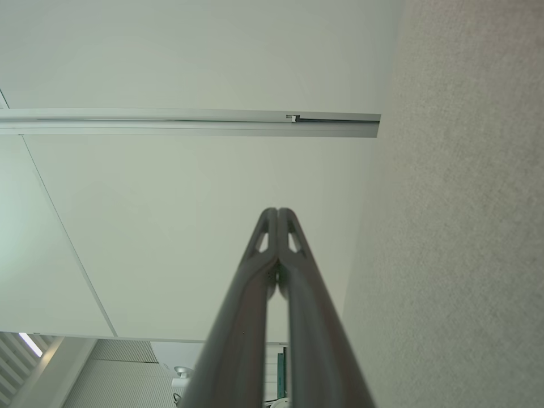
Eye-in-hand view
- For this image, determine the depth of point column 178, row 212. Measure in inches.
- About 35.7 inches.
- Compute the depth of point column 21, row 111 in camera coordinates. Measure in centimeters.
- 75.6 centimeters from the camera.
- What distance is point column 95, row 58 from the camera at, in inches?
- Roughly 26.4 inches from the viewpoint.
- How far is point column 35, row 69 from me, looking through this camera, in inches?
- 27.3 inches from the camera.
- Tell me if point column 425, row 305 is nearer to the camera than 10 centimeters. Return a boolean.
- False
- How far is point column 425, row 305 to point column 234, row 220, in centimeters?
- Around 71.0 centimeters.
